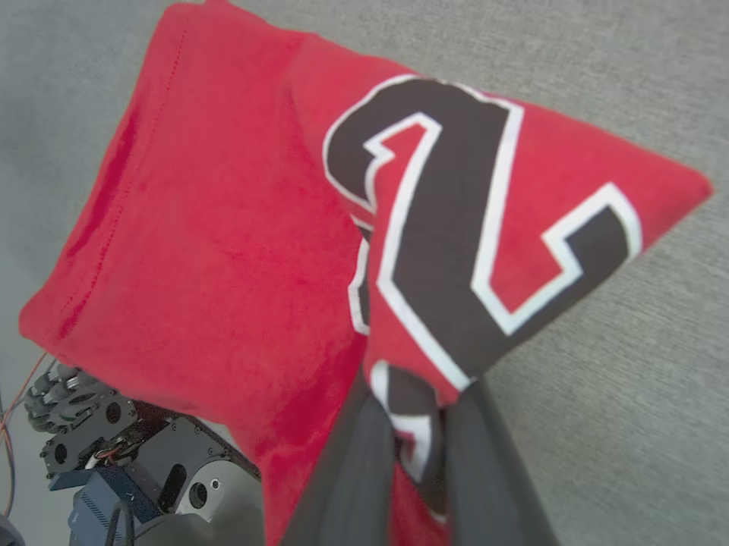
How far does the garment near (225, 250) lie from the point of view of this shot (centimetres)? No need to be exact. -> 16 cm
How much further away from here is pixel (7, 161) than pixel (156, 198) (centimetres)? No need to be exact. -> 9 cm
Check whether the distance from the camera to pixel (625, 465) is below 20 cm. Yes or no? -> Yes
Quick one: depth of pixel (531, 64) (centimetres)? No need to be exact. -> 13 cm
What's the distance to pixel (260, 277) from the camera position (centimetres)? No need to be exact. -> 16 cm
Say how far the garment near (225, 250) is from pixel (156, 198). (Unit: centimetres) No need to be exact. -> 5 cm
Pixel (112, 320) — depth (centimetres)? No need to be exact. -> 18 cm
